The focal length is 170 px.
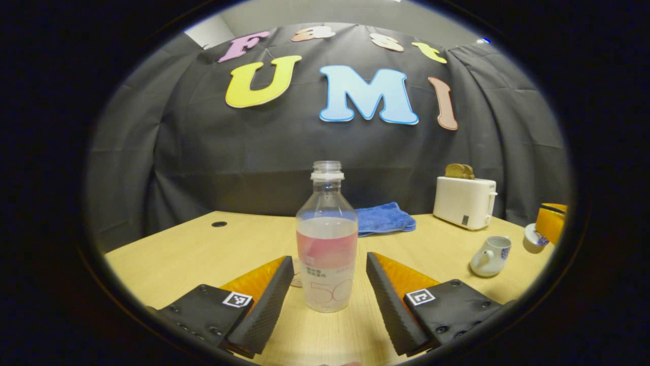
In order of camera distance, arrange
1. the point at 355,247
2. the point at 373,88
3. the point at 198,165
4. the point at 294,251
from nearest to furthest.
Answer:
the point at 355,247 → the point at 294,251 → the point at 373,88 → the point at 198,165

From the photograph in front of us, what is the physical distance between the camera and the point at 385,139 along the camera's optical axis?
21.33 inches

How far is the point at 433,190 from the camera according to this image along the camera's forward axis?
0.570 metres

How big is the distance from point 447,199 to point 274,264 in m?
0.589

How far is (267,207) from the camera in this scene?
2.030 ft

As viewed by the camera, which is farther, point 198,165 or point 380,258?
point 198,165

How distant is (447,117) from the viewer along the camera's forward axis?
52.1 centimetres

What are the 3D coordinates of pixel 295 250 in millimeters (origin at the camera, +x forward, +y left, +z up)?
(353, 68, -175)

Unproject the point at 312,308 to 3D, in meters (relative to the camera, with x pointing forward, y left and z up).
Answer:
(0.156, 0.016, -0.185)

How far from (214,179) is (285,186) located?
0.340 metres

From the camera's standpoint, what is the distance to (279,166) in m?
0.578

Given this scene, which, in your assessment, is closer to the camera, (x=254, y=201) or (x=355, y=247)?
(x=355, y=247)

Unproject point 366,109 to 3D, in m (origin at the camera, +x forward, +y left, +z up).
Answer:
(0.523, -0.154, 0.319)

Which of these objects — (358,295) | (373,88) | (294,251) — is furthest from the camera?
(373,88)

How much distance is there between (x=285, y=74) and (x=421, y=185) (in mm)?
783

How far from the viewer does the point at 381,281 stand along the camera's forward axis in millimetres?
91

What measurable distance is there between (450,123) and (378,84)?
387 millimetres

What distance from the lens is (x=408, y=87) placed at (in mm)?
507

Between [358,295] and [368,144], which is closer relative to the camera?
[358,295]

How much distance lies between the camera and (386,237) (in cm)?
41.1

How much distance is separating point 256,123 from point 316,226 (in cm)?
59.7

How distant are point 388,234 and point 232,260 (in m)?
0.417

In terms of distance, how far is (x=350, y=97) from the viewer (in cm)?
52.2
